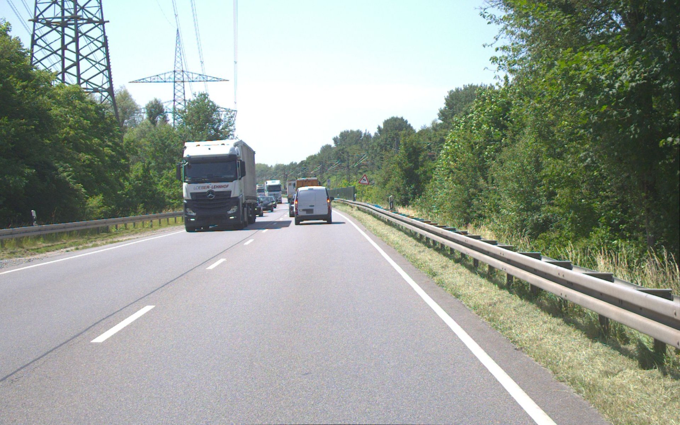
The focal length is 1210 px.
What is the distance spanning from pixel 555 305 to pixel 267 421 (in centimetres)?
673

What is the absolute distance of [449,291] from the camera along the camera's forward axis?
18406mm

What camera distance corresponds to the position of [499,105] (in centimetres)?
4115

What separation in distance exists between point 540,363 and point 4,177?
41013 mm

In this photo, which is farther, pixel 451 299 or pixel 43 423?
pixel 451 299

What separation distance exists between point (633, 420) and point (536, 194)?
933 inches

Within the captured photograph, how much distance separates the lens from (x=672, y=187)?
65.6ft

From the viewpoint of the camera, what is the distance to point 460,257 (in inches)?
975

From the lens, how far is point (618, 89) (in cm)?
1872

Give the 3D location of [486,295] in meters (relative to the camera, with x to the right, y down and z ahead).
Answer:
(2.05, 1.20, 16.78)

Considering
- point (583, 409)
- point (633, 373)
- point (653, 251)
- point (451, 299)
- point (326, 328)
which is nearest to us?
point (583, 409)

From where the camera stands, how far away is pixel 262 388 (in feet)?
30.7

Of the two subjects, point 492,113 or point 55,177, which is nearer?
point 492,113

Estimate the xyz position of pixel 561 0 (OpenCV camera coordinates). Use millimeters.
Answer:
(3983, -3673, 21625)

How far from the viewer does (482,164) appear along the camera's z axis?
134ft

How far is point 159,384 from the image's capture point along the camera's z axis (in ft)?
31.2

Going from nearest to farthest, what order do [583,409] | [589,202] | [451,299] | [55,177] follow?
[583,409] → [451,299] → [589,202] → [55,177]

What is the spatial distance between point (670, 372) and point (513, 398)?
4.33 feet

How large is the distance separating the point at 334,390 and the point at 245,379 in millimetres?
911

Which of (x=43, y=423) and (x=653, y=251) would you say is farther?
(x=653, y=251)

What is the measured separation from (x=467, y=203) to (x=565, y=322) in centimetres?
2767

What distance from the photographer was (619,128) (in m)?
19.9

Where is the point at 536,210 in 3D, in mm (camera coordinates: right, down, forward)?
(5054, 64, 30820)
